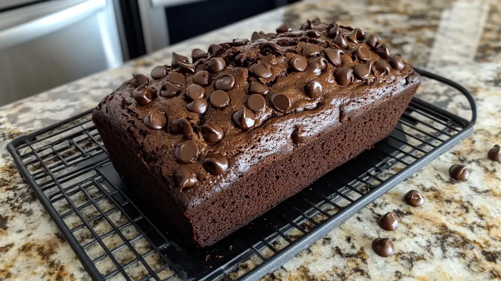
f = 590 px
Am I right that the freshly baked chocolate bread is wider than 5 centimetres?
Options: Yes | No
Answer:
Yes
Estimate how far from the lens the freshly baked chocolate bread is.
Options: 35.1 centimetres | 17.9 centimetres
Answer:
35.1 centimetres
